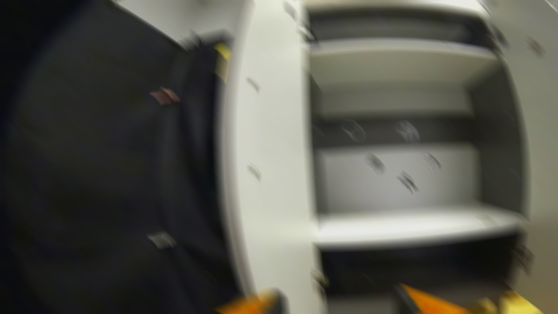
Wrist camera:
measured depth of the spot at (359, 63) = 0.506 meters
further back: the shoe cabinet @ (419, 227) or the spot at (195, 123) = the spot at (195, 123)
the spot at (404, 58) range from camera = 0.444 meters
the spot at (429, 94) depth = 0.585 meters
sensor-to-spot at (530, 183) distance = 0.231 meters
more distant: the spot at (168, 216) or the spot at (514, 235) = the spot at (168, 216)
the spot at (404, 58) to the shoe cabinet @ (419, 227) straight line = 0.449 meters
